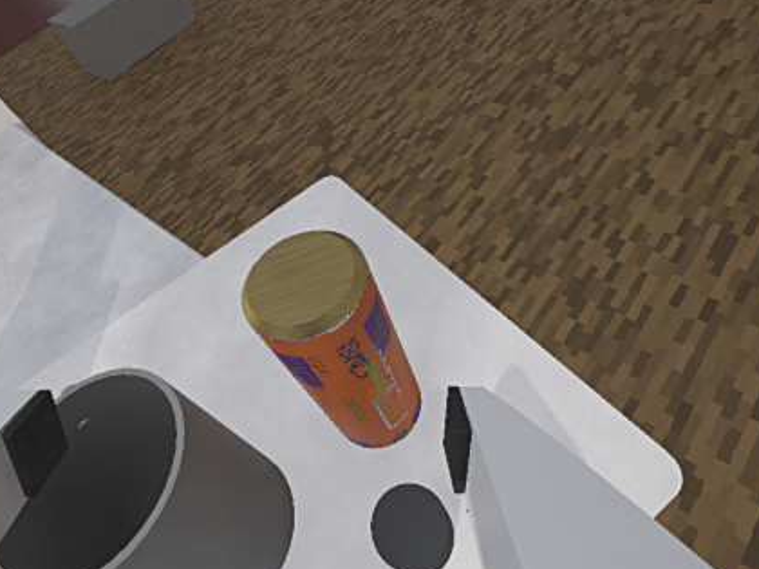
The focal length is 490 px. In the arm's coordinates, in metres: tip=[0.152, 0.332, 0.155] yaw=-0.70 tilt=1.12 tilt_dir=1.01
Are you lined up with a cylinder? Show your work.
Cylinder: pixel (412, 530)
Spot straight below the gripper: (391, 535)
Gap right in the image ≈ 0.010 m
Gap up in the image ≈ 0.002 m
Image right, in the arm's axes = (cos(yaw), sin(yaw)) = (cos(-0.70), sin(-0.70)) = (0.765, -0.644)
Image up, in the arm's axes = (-sin(yaw), cos(yaw)) = (0.644, 0.765)
Move = gap right × image right + gap up × image up = 0.010 × (0.765, -0.644) + 0.002 × (0.644, 0.765) = (0.009, -0.005) m
Target = tip + move = (0.152, 0.332) + (0.009, -0.005) = (0.161, 0.327) m
Distance to move = √(0.009² + (-0.005)²) = 0.010 m
Lined up (within 0.02 m)? 0.010 < 0.02, so yes
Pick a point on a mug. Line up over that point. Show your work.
Mug: pixel (118, 485)
Spot straight below the gripper: (391, 535)
Gap right in the image ≈ -0.134 m
Gap up in the image ≈ 0.023 m
Image right, in the arm's axes = (cos(yaw), sin(yaw)) = (cos(-0.70), sin(-0.70)) = (0.765, -0.644)
Image up, in the arm's axes = (-sin(yaw), cos(yaw)) = (0.644, 0.765)
Move = gap right × image right + gap up × image up = -0.134 × (0.765, -0.644) + 0.023 × (0.644, 0.765) = (-0.088, 0.104) m
Target = tip + move = (0.152, 0.332) + (-0.088, 0.104) = (0.064, 0.436) m
Distance to move = √((-0.088)² + 0.104²) = 0.136 m
Already lined up (within 0.02 m)? 0.136 ≥ 0.02, so no
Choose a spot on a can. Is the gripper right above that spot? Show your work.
Can: pixel (335, 335)
Spot straight below the gripper: (391, 535)
Gap right in the image ≈ 0.004 m
Gap up in the image ≈ 0.048 m
Image right, in the arm's axes = (cos(yaw), sin(yaw)) = (cos(-0.70), sin(-0.70)) = (0.765, -0.644)
Image up, in the arm's axes = (-sin(yaw), cos(yaw)) = (0.644, 0.765)
Move = gap right × image right + gap up × image up = 0.004 × (0.765, -0.644) + 0.048 × (0.644, 0.765) = (0.034, 0.034) m
Target = tip + move = (0.152, 0.332) + (0.034, 0.034) = (0.186, 0.366) m
Distance to move = √(0.034² + 0.034²) = 0.048 m
Lined up (within 0.02 m)? 0.048 ≥ 0.02, so no
